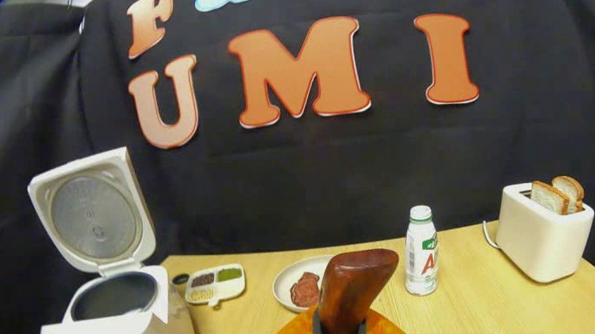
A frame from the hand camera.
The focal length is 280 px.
Report the depth difference of the plate @ (285, 285) with respect to the wooden spoon @ (355, 282). Give it in cm. Reply in plain English. 46.6 cm.
How much distance separates the camera from the white toaster @ (544, 239) (cm)? Reply in plain English. That's 31.6 cm.
Please compute the straight-line distance between the white toaster @ (544, 239) and the wooden table @ (541, 326). Give it in cm. Reply in plain English. It comes to 17.9 cm.
